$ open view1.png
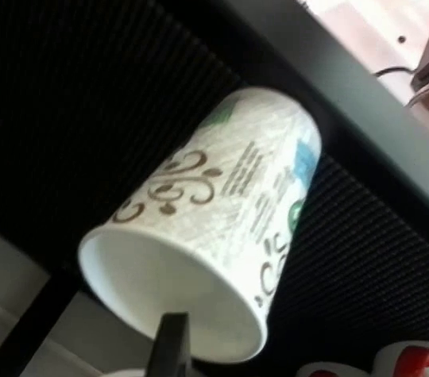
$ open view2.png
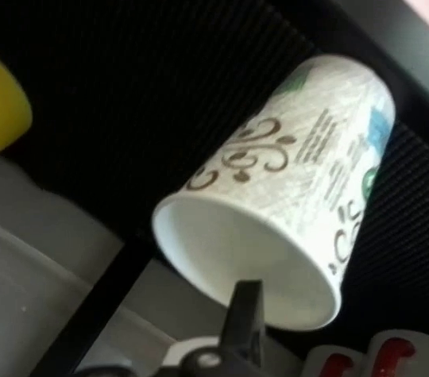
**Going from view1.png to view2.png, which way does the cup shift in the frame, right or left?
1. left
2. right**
2. right

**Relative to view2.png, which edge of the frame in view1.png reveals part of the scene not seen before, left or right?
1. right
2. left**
1. right

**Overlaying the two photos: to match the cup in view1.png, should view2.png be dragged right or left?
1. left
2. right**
1. left

